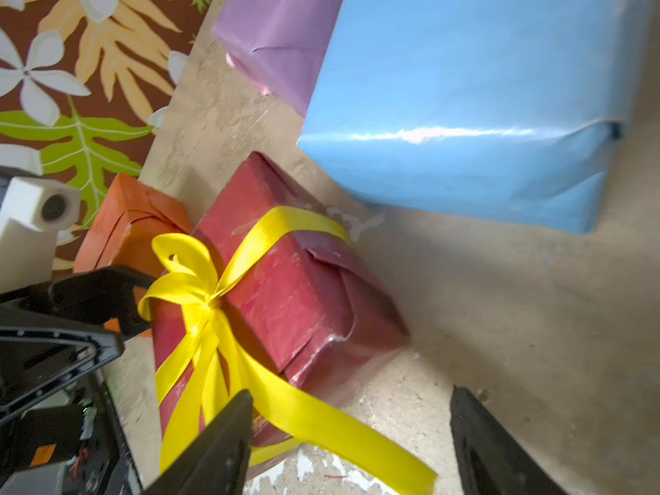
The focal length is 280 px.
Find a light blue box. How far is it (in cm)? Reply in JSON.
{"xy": [471, 107], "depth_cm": 9.7}
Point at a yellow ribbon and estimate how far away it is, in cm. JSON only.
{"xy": [314, 423], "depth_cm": 10.6}
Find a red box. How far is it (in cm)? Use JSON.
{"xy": [309, 308], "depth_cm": 11.8}
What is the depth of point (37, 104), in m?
0.474
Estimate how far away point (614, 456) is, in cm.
11.1
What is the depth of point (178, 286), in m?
0.163
